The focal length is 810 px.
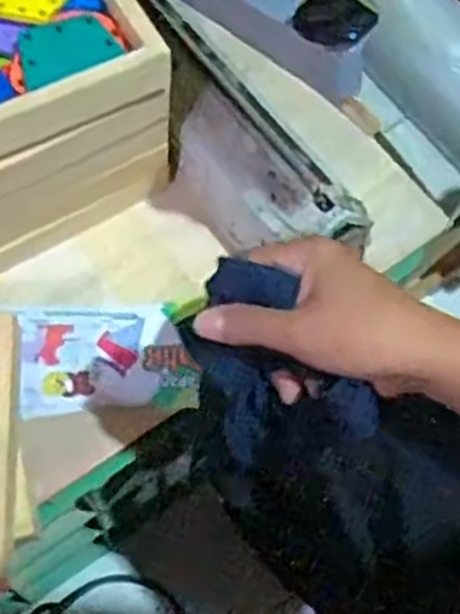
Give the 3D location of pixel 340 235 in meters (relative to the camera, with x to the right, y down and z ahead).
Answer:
(0.080, -0.050, 0.604)

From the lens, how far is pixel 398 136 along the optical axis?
1.04 meters

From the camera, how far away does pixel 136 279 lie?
0.65 metres

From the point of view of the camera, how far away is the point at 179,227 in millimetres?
666

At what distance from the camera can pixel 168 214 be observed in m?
0.67

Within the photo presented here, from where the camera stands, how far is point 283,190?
23.56 inches

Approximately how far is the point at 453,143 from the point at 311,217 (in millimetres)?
329

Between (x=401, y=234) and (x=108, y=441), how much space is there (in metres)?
0.30

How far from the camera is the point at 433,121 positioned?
2.823 ft

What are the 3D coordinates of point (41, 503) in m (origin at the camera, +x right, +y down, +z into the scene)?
(-0.134, 0.140, 0.560)

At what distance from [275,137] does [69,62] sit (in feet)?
0.52

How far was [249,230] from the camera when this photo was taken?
62.6 cm

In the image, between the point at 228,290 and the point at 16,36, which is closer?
the point at 228,290

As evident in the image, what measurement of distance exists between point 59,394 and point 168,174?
0.663 ft

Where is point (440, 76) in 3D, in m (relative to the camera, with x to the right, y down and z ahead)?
(0.210, -0.228, 0.859)

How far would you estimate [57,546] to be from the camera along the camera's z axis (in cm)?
82.4

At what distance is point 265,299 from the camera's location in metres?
0.42

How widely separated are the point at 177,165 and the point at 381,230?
0.588 ft

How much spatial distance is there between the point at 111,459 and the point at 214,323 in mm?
200
